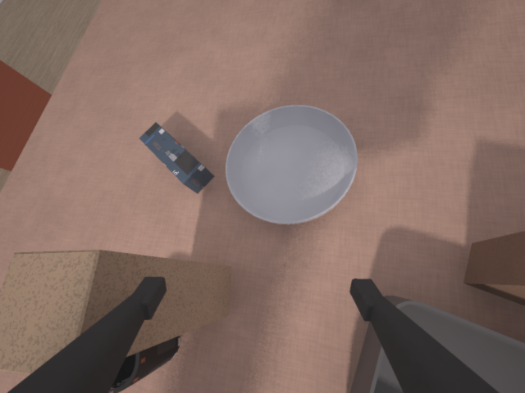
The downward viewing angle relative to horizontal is 66°.
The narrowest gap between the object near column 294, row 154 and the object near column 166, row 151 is 23 mm.
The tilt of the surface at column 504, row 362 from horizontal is 0°.
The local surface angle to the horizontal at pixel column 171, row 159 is 0°.
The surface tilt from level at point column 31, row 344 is 0°.
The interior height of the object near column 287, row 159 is 21 mm.
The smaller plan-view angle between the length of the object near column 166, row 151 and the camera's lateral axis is 44°.
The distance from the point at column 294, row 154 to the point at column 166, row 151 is 136 mm.
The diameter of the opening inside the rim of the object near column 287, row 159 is 120 mm.
